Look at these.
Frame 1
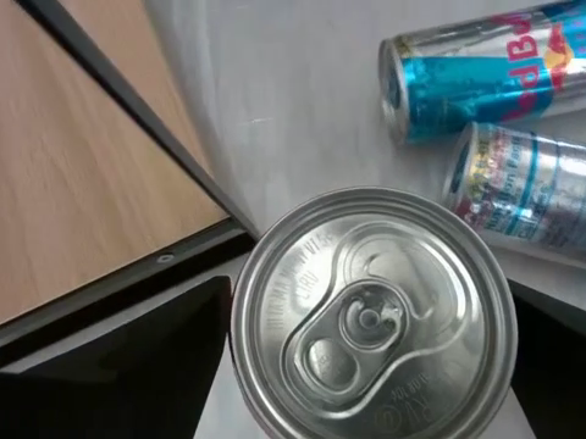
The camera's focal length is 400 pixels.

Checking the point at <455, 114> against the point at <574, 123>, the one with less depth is the point at <455, 114>.
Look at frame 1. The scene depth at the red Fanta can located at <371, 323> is 0.07 metres.
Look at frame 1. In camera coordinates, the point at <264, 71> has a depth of 0.24 metres.
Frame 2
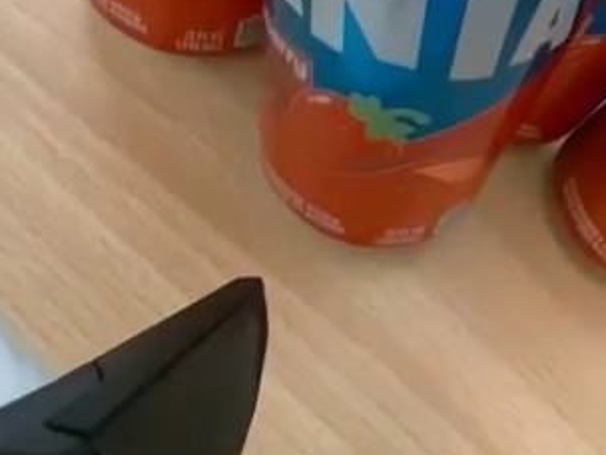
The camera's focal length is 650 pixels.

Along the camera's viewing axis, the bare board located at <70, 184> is 0.18 metres out.
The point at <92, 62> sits 0.20 metres from the camera.
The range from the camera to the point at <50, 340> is 0.17 metres.
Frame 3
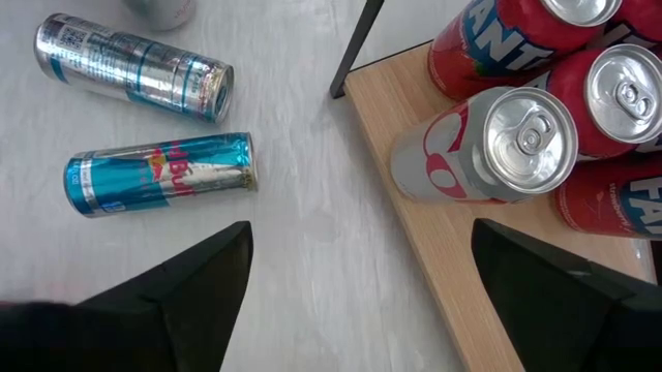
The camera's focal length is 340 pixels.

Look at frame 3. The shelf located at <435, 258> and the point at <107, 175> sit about 0.27 metres from each other.
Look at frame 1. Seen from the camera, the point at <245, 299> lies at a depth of 0.08 metres.
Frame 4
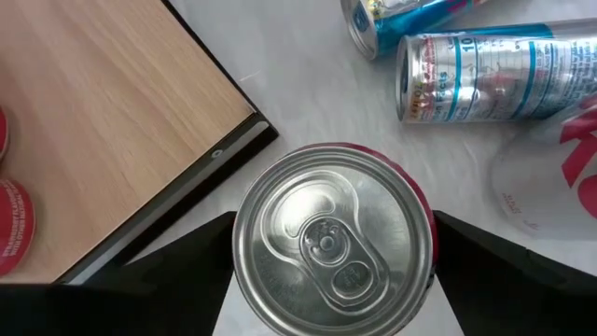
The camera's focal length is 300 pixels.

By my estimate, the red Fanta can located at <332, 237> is 0.08 metres from the camera.
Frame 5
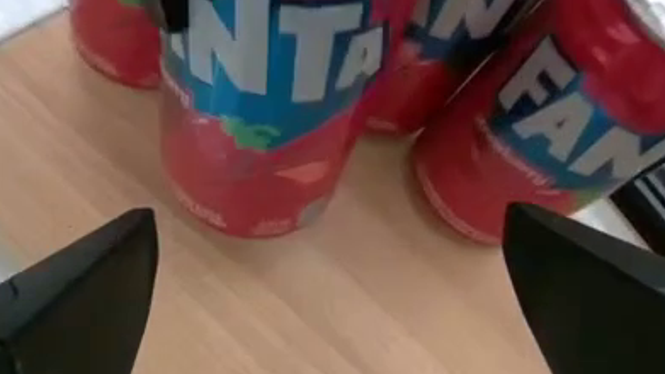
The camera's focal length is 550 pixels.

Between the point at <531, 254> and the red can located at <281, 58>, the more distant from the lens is the red can located at <281, 58>.
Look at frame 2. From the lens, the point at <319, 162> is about 0.15 metres away.
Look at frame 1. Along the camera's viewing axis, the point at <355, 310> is 0.08 metres out.
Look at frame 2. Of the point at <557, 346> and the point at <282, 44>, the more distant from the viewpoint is the point at <557, 346>.
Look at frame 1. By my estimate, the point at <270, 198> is 0.22 metres from the camera.
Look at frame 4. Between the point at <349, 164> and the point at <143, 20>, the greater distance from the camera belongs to the point at <143, 20>.
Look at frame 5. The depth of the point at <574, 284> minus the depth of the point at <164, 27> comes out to -0.03 metres.
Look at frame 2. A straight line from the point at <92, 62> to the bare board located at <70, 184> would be 0.04 metres long.
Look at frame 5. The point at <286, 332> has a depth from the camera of 0.21 metres.
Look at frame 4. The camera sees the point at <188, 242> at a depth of 0.08 metres.
